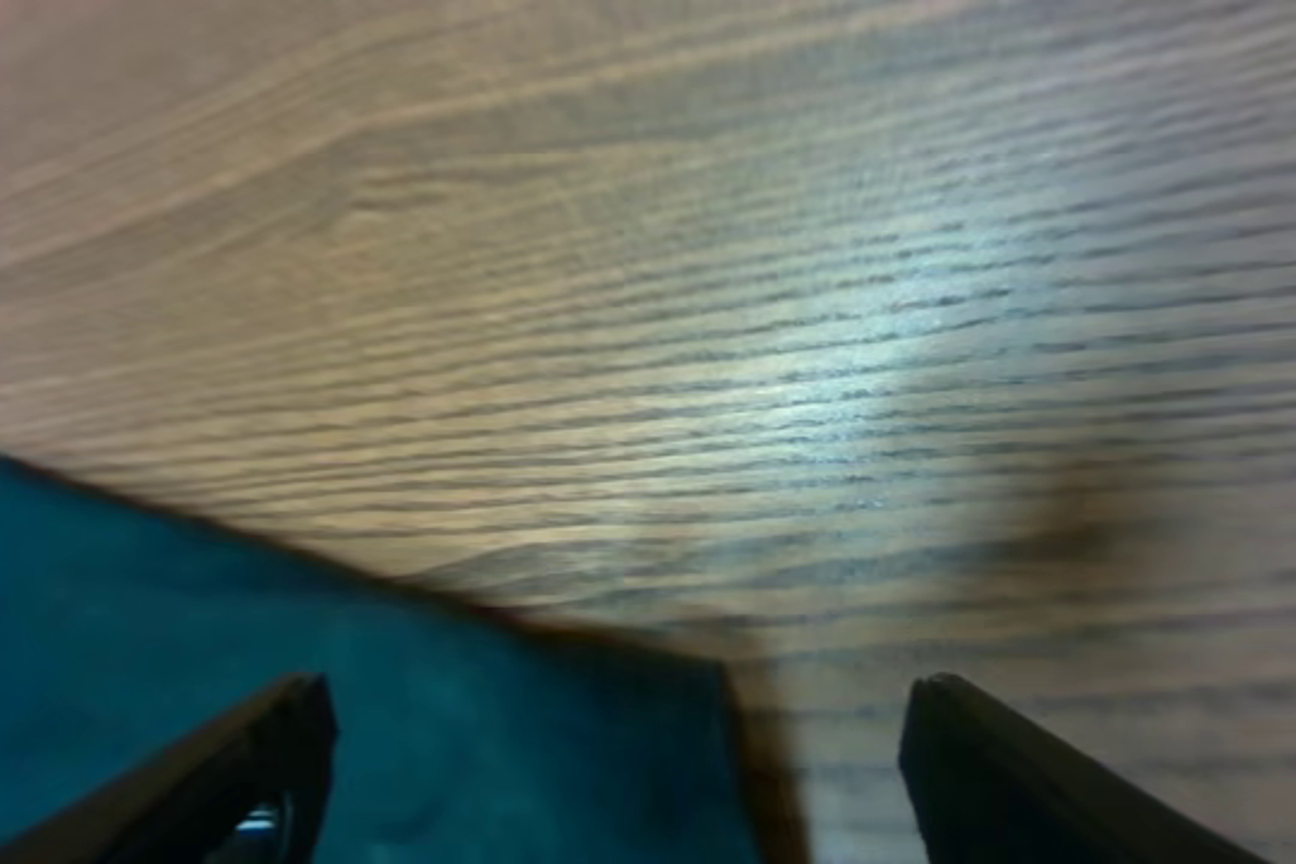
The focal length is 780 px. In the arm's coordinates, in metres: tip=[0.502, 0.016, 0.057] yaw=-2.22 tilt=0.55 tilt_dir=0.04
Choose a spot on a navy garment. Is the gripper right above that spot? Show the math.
Navy garment: at (78, 620)
Spot straight below the gripper: (734, 604)
Error right in the picture ≈ -0.200 m
Error up in the picture ≈ -0.025 m
Picture right, in the arm's axes = (cos(yaw), sin(yaw)) = (cos(-2.22), sin(-2.22)) = (-0.605, -0.797)
Picture up, in the arm's axes = (-sin(yaw), cos(yaw)) = (0.797, -0.605)
Move = error right * picture right + error up * picture up = -0.200 * (-0.605, -0.797) + (-0.025) * (0.797, -0.605) = (0.101, 0.175) m
Goal = tip + move = (0.502, 0.016) + (0.101, 0.175) = (0.603, 0.191) m
Length of the move = sqrt(0.101^2 + 0.175^2) = 0.202 m
Lined up (within 0.02 m)? 0.202 >= 0.02, so no
